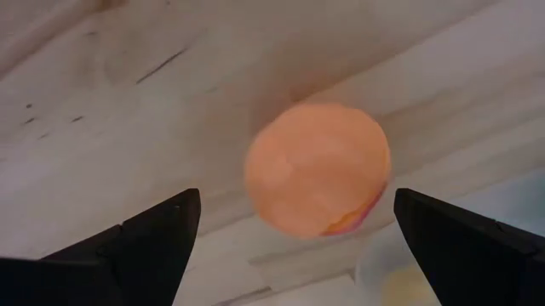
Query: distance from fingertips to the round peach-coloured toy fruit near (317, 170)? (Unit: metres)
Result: 0.025 m
